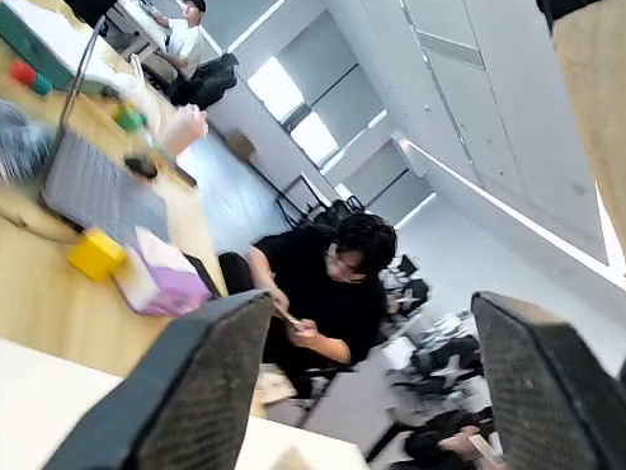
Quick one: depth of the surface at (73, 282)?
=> The depth is 61.8 cm.
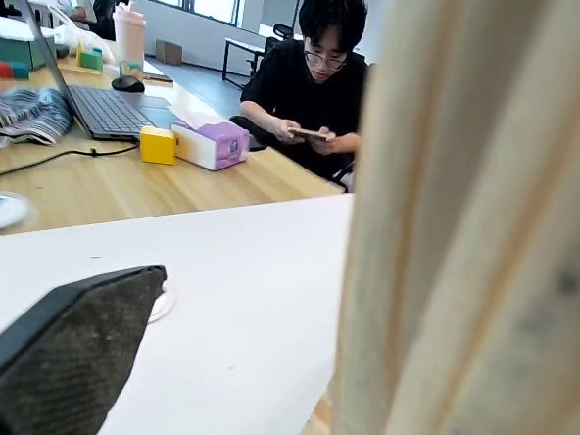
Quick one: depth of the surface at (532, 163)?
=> The depth is 5.6 cm.
